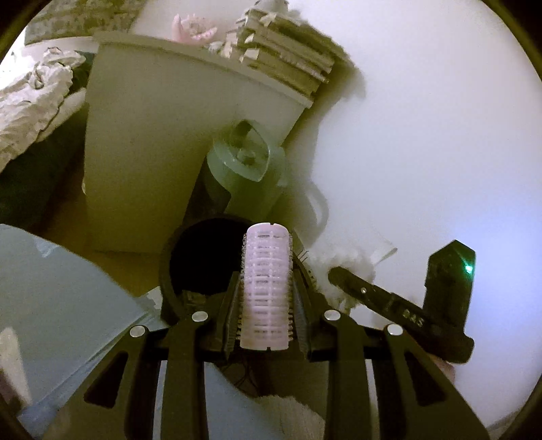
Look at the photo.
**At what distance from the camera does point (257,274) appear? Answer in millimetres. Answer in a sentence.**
Measured from the camera, point (257,274) is 105 millimetres away.

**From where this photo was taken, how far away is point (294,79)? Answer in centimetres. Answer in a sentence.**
In camera coordinates, point (294,79) has a depth of 44.9 centimetres.

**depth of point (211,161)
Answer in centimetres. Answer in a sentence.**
Point (211,161) is at a depth of 41.8 centimetres.

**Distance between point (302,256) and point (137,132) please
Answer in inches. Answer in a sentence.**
The distance separating point (302,256) and point (137,132) is roughly 20.7 inches.

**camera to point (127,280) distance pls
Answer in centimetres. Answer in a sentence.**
Point (127,280) is at a depth of 64.9 centimetres.

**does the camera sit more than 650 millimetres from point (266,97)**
no

